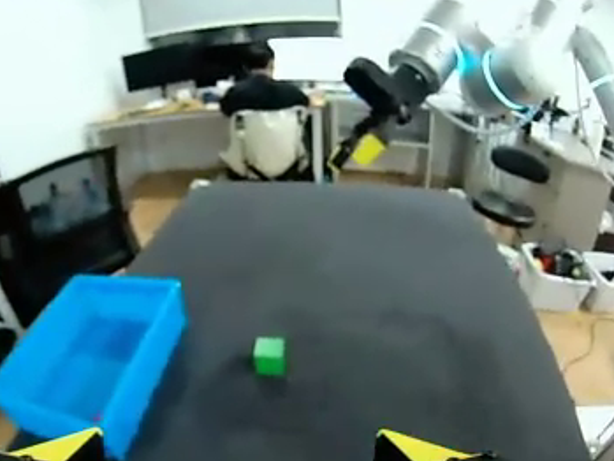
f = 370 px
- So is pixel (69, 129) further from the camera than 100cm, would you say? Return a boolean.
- true
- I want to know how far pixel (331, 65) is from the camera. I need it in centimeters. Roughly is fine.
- 325cm from the camera.
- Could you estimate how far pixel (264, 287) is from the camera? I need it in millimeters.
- I'd estimate 554mm.
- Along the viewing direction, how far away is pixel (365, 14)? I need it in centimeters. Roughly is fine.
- 304cm or so.
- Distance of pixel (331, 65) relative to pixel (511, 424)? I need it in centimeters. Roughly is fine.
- About 340cm apart.
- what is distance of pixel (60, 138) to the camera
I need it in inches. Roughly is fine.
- Roughly 85in.
